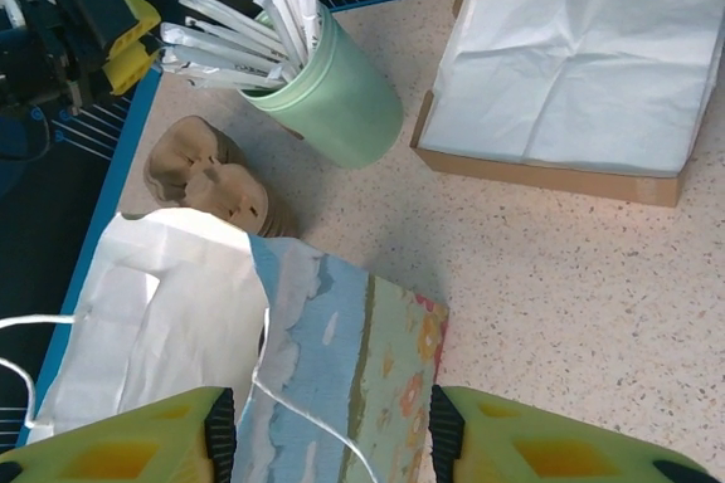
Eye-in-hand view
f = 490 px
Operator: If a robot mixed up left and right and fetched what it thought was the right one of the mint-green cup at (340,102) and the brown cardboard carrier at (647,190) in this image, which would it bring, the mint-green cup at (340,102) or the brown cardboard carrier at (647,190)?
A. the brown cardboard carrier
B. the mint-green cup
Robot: B
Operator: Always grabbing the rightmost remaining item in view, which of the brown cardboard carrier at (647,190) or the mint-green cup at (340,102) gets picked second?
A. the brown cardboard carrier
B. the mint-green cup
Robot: B
